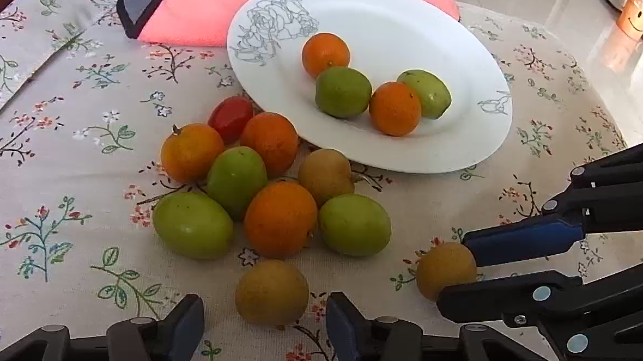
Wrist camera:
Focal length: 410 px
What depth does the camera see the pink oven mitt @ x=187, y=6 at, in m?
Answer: 0.271
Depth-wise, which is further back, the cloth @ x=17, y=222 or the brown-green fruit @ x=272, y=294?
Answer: cloth
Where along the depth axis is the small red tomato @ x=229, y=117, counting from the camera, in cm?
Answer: 21.3
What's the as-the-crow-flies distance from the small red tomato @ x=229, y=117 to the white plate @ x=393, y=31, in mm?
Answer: 170
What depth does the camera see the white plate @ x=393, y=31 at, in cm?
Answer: 29.2
